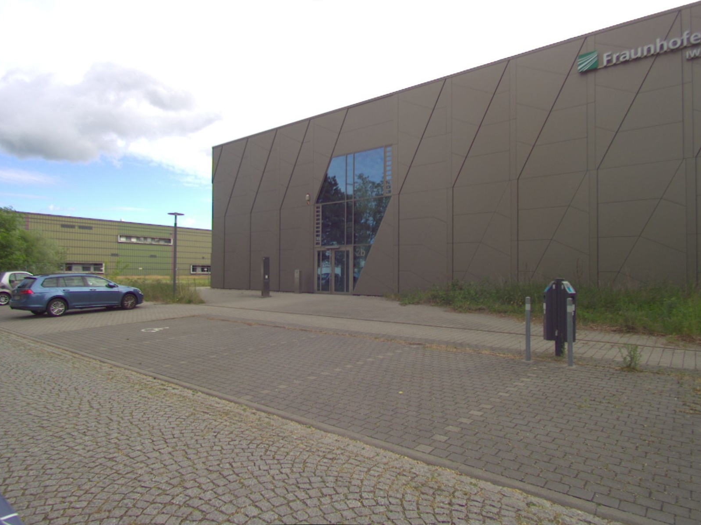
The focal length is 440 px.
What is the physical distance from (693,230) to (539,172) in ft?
17.0

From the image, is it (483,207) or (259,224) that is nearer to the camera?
(483,207)

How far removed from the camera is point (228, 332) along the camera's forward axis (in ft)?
37.3

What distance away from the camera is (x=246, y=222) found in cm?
2823

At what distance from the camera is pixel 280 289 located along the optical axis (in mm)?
26195

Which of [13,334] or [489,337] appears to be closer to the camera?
[489,337]

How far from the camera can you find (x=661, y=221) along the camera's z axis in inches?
605

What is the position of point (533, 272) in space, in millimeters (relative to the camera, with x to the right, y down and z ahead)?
(7143, 394, 17672)

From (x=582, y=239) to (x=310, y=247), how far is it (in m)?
13.5

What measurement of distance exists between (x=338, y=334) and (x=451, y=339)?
2718mm

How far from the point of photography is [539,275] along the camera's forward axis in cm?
1753

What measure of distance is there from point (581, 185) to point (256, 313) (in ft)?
42.1

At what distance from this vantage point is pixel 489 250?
61.4 ft

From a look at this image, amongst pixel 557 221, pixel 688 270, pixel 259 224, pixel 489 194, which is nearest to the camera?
pixel 688 270

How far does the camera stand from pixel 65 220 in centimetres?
6991

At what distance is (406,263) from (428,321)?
319 inches

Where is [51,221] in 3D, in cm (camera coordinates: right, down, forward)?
(-4880, -658, 6818)

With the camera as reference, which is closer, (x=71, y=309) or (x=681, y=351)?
(x=681, y=351)

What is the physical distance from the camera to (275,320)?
13594 millimetres

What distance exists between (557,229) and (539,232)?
622 mm

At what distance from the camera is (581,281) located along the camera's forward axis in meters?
16.7

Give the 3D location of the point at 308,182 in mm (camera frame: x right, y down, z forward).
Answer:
(-2443, -4493, 25062)

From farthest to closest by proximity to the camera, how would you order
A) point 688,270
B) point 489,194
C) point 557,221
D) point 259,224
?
point 259,224, point 489,194, point 557,221, point 688,270
